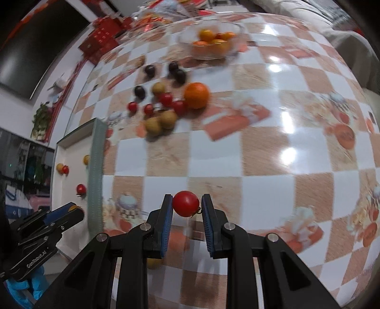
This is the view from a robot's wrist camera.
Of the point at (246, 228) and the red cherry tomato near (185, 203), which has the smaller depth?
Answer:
The red cherry tomato near (185, 203).
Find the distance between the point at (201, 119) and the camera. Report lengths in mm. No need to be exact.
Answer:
197mm.
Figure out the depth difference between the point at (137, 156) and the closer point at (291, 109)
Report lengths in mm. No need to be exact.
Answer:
63mm.
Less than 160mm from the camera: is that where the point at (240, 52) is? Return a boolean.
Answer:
False
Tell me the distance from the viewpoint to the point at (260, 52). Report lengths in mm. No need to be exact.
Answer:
192mm.
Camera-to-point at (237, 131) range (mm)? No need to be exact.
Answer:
176mm.
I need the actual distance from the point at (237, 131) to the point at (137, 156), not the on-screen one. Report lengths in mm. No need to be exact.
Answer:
150mm.
